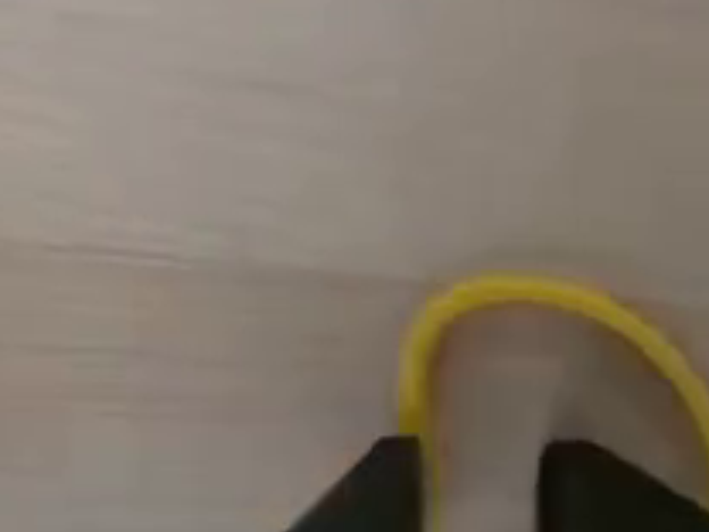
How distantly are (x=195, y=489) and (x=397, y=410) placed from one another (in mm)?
22

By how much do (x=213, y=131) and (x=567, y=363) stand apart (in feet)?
0.122

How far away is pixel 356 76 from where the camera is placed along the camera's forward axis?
0.305 feet

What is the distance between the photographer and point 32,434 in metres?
0.110

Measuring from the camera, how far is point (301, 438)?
10.4cm

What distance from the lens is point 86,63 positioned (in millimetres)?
97

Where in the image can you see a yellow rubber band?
(567, 352)

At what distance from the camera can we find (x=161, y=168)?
9.9 cm

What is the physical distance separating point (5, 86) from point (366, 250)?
36mm

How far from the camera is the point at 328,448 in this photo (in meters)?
0.104

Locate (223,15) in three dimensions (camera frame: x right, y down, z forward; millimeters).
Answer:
(-11, -21, 94)

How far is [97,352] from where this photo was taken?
0.105m

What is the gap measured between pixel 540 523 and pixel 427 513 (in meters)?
0.011

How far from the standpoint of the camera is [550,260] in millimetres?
94

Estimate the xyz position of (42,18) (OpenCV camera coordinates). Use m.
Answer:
(-0.027, -0.021, 0.097)
